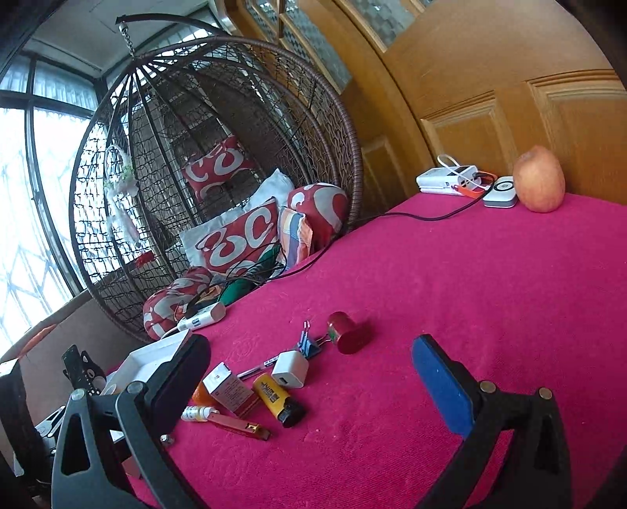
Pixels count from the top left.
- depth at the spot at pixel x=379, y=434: 13.4 cm.
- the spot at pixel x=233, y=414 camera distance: 21.7 cm.
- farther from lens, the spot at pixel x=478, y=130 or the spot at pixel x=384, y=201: The spot at pixel x=384, y=201.
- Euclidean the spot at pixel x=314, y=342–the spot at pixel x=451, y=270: 17.5 cm.
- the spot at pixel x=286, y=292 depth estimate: 43.6 cm.
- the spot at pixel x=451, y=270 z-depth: 24.3 cm.
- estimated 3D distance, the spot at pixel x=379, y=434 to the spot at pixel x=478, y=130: 48.9 cm.
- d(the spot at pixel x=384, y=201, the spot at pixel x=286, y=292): 57.7 cm.
